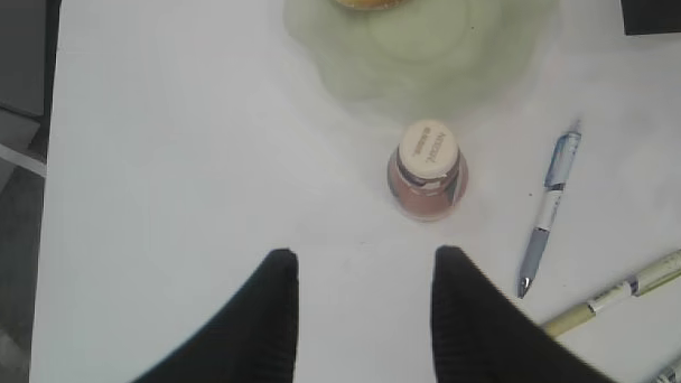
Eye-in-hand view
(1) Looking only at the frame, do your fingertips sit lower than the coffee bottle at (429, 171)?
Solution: yes
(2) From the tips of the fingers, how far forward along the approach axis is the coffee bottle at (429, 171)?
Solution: 6.8 inches
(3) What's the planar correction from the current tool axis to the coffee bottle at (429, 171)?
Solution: right: 1.5 inches, then down: 1.9 inches
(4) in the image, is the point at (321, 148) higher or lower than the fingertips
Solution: higher
